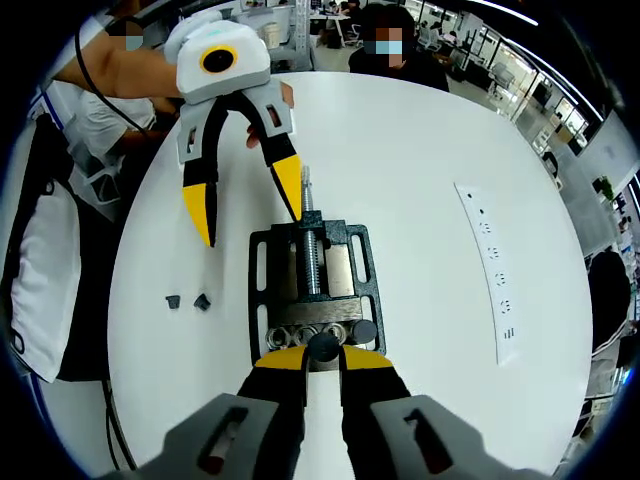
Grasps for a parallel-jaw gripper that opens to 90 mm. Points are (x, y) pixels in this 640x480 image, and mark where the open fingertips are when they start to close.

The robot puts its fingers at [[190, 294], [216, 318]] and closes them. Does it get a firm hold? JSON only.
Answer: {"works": true}

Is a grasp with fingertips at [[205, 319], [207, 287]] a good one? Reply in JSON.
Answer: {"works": true}

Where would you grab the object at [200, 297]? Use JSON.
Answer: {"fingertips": [[194, 295], [216, 312]]}

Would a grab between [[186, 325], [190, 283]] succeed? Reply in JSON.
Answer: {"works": false, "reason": "misses"}

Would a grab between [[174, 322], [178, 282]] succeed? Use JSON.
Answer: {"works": true}

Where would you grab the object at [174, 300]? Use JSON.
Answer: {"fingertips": [[173, 317], [179, 287]]}

